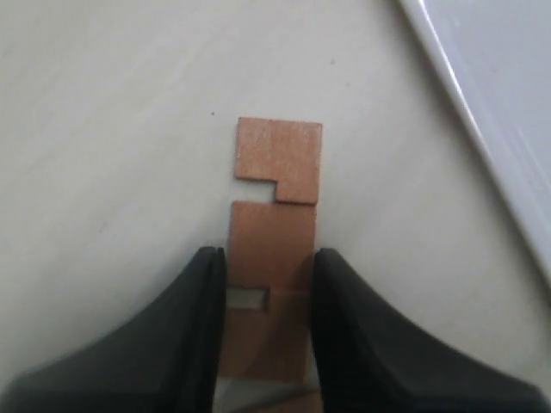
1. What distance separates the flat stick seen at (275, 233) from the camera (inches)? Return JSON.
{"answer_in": 5}
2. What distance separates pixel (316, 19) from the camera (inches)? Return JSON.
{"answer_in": 5}
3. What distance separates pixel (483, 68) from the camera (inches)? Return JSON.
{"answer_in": 5}
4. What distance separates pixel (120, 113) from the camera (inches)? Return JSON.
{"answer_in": 5}
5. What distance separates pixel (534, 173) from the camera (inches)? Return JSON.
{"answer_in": 5}
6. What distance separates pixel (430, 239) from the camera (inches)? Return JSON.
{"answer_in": 5}
